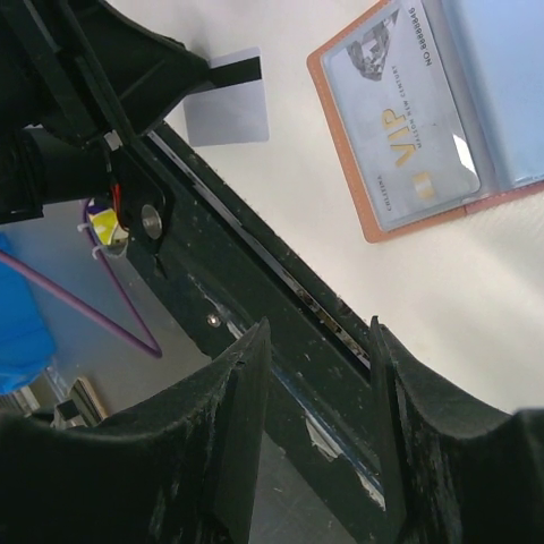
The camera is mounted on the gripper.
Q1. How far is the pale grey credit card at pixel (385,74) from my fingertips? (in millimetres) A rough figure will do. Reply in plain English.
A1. From the fingertips, the distance to the pale grey credit card at pixel (385,74) comes to 127 millimetres.

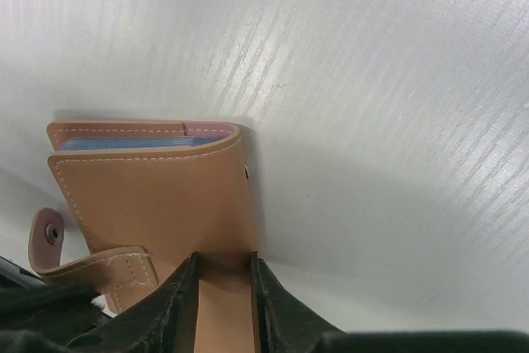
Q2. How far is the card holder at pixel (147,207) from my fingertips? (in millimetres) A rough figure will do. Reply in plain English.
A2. From the fingertips, the distance to the card holder comes to 38 millimetres.

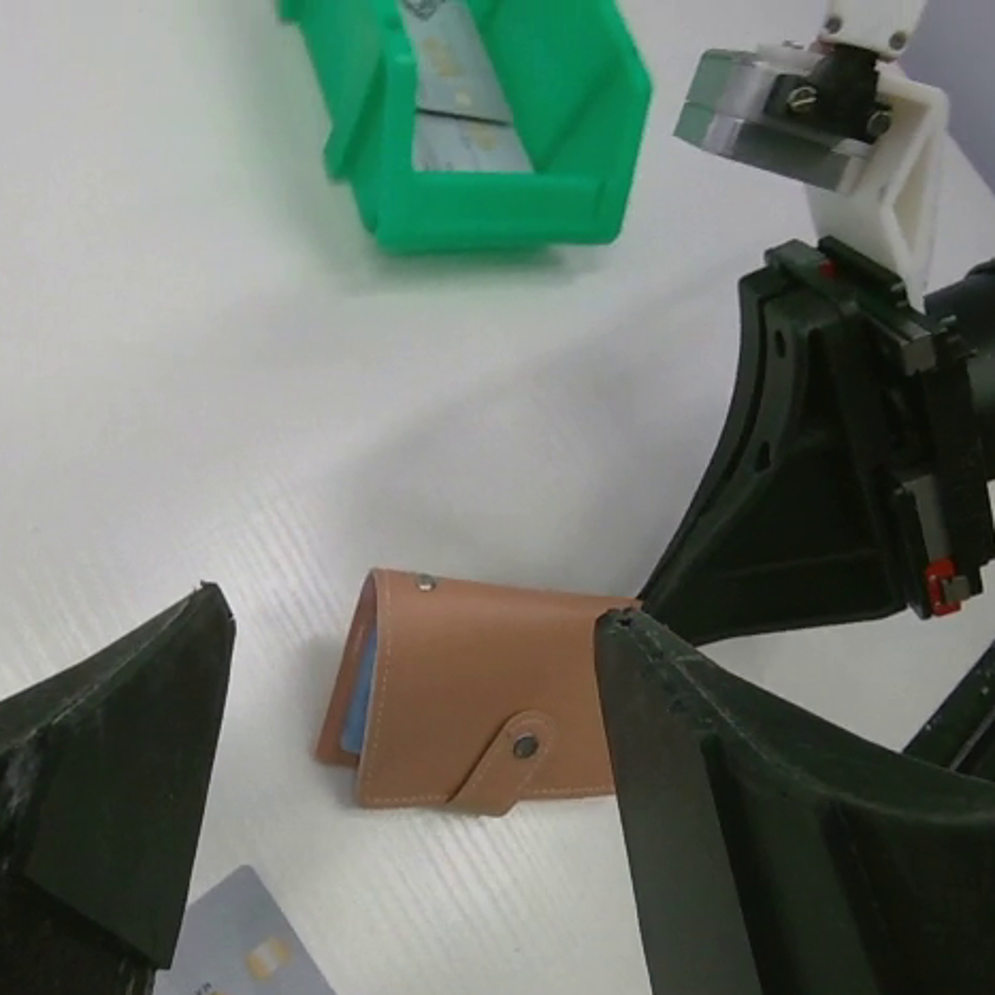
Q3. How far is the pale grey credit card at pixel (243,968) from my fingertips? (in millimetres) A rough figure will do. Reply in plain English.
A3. From the fingertips, the distance to the pale grey credit card at pixel (243,968) comes to 159 millimetres.

